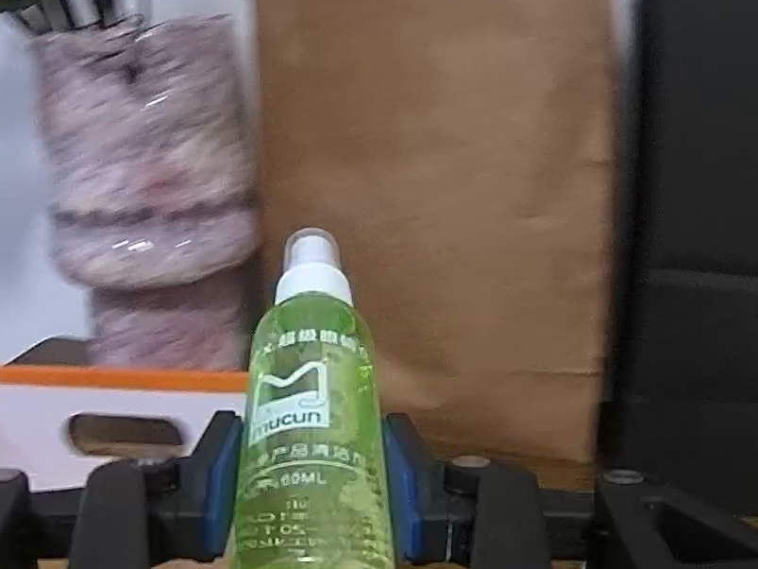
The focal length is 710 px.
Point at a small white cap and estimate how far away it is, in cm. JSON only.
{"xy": [311, 260], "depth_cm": 18.9}
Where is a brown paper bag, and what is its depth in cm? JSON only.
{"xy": [438, 107], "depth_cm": 35.9}
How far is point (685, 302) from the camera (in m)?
0.29
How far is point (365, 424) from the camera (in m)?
0.13
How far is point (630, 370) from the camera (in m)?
0.31
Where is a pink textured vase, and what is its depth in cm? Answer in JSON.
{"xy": [144, 124], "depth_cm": 36.2}
